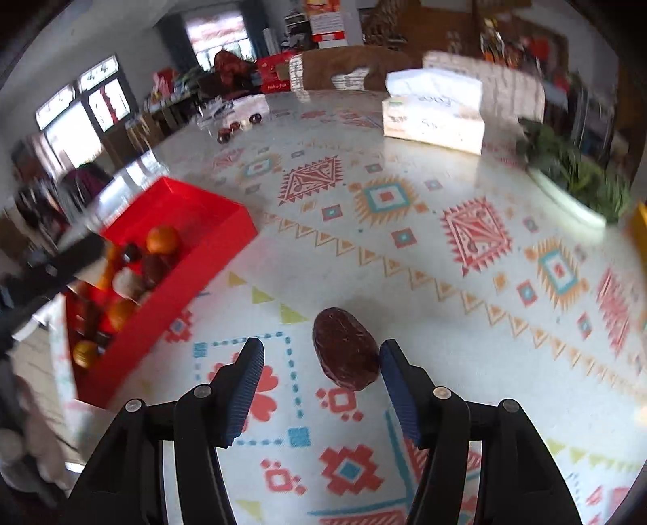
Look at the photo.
lens-to-point at column 185, row 243 distance:
0.236 m
distance from the point at column 527, row 247 to the point at column 506, row 322:
0.085 m
lens-to-point at column 506, row 322 distance:
0.135 m
